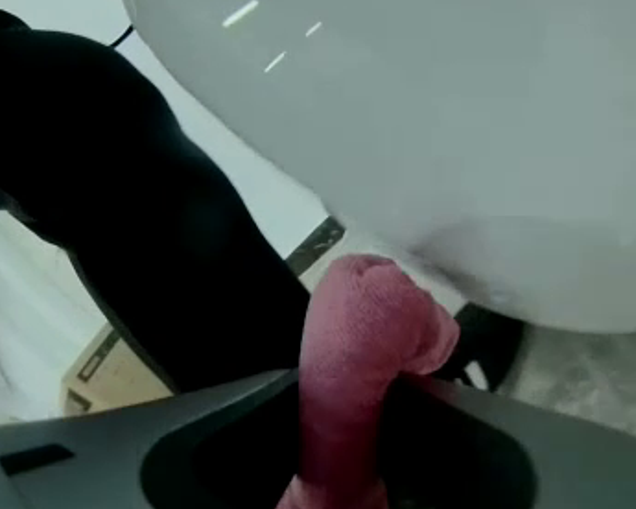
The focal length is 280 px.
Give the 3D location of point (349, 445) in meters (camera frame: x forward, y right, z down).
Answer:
(0.083, 0.009, 0.064)

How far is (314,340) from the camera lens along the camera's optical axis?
0.091 metres

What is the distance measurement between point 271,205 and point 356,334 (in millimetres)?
917

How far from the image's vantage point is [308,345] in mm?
92

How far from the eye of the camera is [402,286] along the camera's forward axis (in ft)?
0.297

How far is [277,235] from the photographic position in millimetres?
1011

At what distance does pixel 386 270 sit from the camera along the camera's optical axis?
0.093 metres

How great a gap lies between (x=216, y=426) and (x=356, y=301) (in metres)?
0.052

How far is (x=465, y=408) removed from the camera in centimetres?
6.1

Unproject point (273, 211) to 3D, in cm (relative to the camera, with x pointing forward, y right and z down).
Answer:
(97.1, -15.7, -15.2)

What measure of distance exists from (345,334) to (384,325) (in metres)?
0.012

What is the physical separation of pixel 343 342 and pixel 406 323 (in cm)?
2.2

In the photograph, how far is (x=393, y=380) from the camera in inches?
3.42

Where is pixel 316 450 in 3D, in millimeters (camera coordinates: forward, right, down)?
(86, -2, 68)

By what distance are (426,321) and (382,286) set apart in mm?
22

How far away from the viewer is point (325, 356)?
0.086 m

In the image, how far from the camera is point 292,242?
3.347 ft
